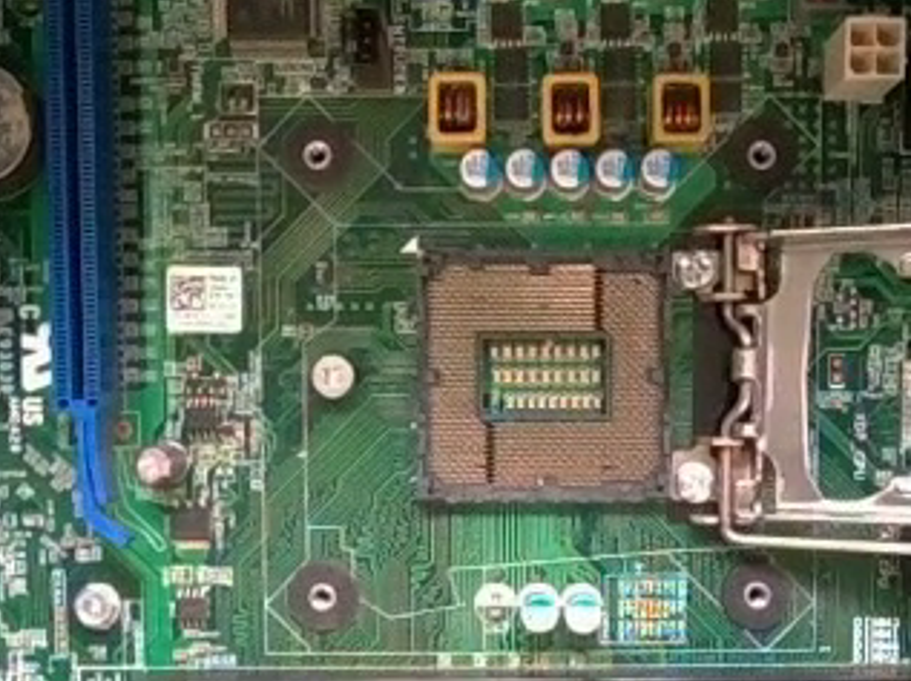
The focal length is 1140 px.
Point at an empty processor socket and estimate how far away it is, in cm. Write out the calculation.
Pixel: (547, 372)
Edge pixels: (423, 377), (665, 377)
Span in pixels = 665 - 423 = 242 px
True span ~ 4.1 cm
Distance from the camera = focal length * true span / span in pixels = 1140 * 4.1 / 242 = 19.3 cm
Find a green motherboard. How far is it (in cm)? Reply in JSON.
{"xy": [308, 521], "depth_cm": 19.7}
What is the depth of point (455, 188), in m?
0.193
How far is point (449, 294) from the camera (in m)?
0.194
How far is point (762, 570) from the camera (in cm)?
19.8
